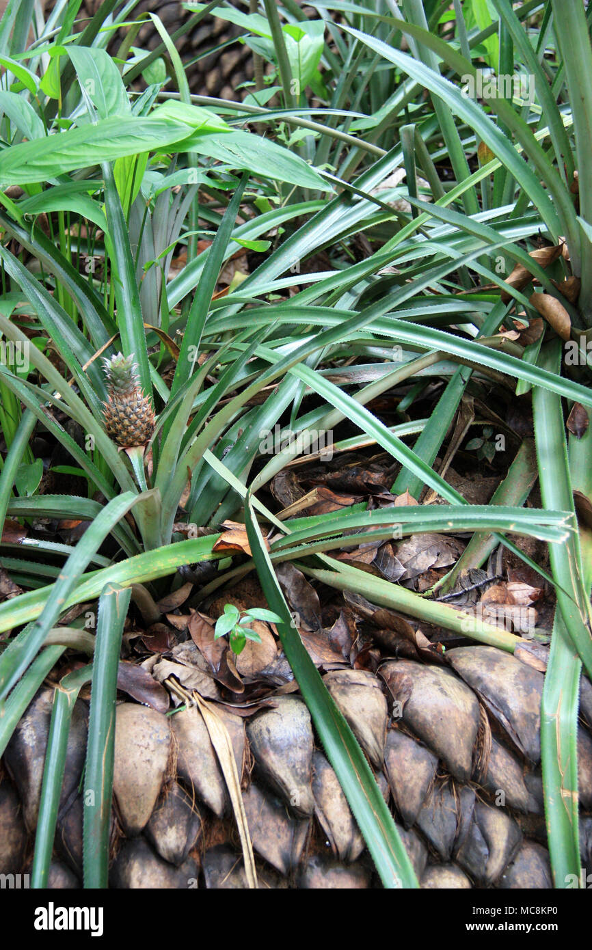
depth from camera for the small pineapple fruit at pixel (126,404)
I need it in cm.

101.9 cm

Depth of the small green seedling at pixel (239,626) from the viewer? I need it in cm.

100.7 cm

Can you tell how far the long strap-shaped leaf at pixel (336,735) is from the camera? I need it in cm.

93.1 cm

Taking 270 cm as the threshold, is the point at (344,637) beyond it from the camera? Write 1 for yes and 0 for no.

0

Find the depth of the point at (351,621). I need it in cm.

113.1 cm

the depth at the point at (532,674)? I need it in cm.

102.8 cm

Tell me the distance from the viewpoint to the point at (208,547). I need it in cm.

106.3 cm

